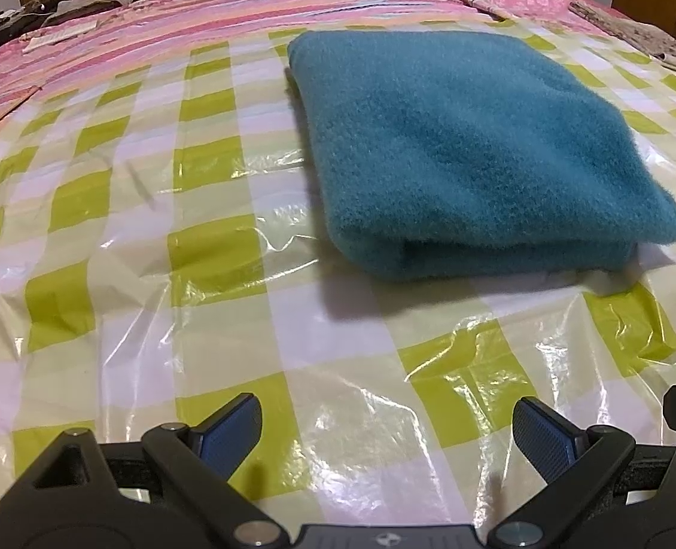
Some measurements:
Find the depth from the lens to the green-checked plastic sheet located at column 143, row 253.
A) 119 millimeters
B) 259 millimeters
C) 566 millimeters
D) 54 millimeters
B
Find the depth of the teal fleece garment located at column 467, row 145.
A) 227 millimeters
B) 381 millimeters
A
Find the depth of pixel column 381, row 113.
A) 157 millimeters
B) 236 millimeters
B
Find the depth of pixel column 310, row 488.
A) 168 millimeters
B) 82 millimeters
A
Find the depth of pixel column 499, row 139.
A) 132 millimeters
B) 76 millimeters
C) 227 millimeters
C
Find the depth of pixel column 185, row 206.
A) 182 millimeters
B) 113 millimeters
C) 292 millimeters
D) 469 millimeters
C
